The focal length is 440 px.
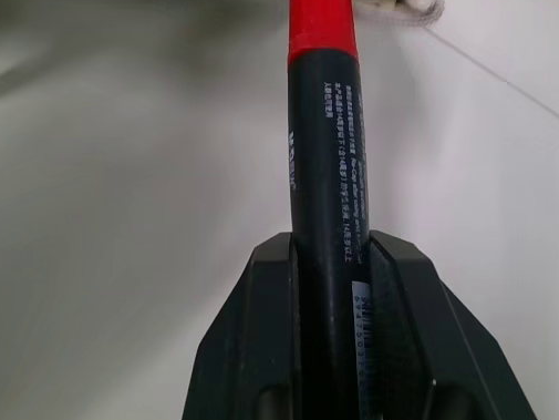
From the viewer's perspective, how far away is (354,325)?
0.259ft

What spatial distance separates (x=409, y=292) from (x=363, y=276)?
0.052 feet

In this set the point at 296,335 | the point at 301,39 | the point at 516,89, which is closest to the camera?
the point at 296,335

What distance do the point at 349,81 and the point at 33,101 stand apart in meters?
0.14

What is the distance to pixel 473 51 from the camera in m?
0.25

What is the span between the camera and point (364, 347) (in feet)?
0.26

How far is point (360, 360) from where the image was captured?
7.6 cm

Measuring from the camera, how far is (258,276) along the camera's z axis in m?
0.07

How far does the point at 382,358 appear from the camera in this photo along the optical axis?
0.244 feet

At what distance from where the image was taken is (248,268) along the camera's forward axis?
0.250 ft

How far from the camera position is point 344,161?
92 millimetres

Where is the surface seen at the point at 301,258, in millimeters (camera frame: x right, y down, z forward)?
(4, 10, 87)

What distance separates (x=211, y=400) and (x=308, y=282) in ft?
0.10

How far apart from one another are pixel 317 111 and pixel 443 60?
182mm

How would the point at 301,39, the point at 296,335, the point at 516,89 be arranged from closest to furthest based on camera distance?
the point at 296,335
the point at 301,39
the point at 516,89

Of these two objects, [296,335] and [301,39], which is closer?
[296,335]

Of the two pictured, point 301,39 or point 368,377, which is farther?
point 301,39

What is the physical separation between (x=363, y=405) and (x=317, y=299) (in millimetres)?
20

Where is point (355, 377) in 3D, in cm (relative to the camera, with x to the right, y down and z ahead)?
(1.3, 2.9, 7.5)

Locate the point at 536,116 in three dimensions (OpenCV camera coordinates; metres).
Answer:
(0.144, -0.052, 0.240)

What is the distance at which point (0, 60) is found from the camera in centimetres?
18.6

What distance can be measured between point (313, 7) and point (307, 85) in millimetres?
23
